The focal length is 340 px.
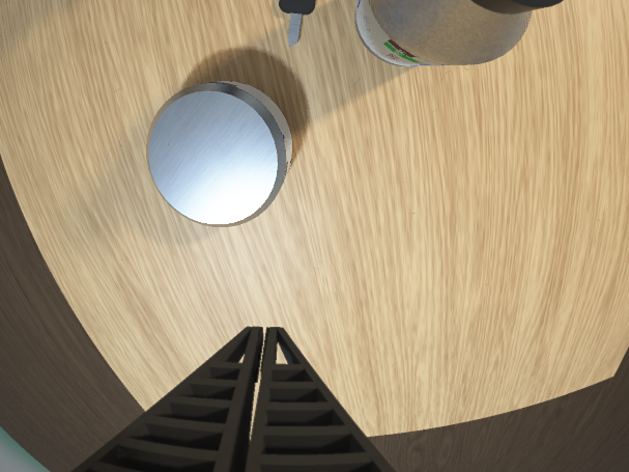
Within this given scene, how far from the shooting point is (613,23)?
0.461ft

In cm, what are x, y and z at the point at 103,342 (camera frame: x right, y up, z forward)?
(-23.2, -11.8, 31.3)

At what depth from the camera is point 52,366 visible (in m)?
1.42

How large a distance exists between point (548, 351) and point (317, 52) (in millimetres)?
339

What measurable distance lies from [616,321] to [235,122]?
15.88 inches

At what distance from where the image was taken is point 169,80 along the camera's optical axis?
0.19 meters

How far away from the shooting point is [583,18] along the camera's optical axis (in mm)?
145

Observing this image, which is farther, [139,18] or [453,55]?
[139,18]

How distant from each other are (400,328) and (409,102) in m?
0.17

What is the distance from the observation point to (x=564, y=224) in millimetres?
215

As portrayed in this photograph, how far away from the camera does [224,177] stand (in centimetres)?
18.2

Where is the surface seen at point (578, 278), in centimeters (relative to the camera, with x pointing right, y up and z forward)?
(23.2, -3.8, 23.6)

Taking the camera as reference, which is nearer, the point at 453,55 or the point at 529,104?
the point at 453,55

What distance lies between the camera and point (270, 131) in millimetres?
169

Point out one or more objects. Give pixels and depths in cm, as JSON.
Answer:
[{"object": "bottle", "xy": [449, 20], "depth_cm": 7.2}, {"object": "can", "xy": [219, 153], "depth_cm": 17.5}, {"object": "key", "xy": [296, 6], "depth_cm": 16.3}]

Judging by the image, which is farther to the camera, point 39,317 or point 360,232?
point 39,317

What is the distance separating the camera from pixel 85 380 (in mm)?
1419

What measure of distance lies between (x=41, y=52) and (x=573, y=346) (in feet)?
1.82
